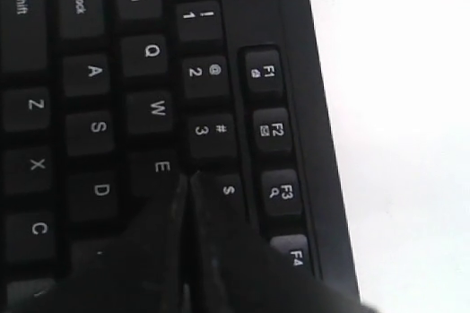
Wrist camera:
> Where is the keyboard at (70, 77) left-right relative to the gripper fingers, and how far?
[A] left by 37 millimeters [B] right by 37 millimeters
[A]
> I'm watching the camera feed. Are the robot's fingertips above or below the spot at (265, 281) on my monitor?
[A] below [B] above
[B]
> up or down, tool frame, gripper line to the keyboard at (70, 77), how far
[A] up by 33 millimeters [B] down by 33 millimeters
[A]
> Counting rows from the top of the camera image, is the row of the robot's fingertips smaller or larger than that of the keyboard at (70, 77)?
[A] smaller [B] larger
[B]
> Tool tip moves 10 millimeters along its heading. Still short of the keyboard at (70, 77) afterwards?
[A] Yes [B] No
[A]
